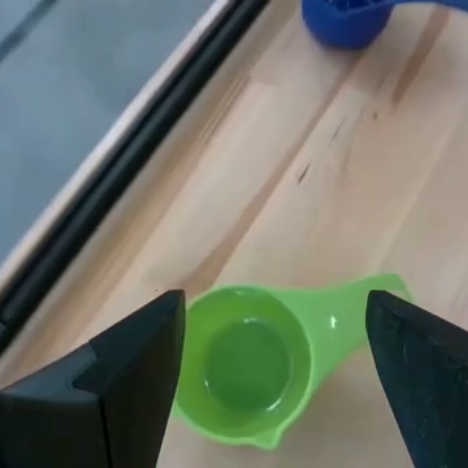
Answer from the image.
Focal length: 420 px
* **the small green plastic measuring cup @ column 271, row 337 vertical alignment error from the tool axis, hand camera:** 3.6 in down
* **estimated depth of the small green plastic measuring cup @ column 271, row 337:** 10.3 in
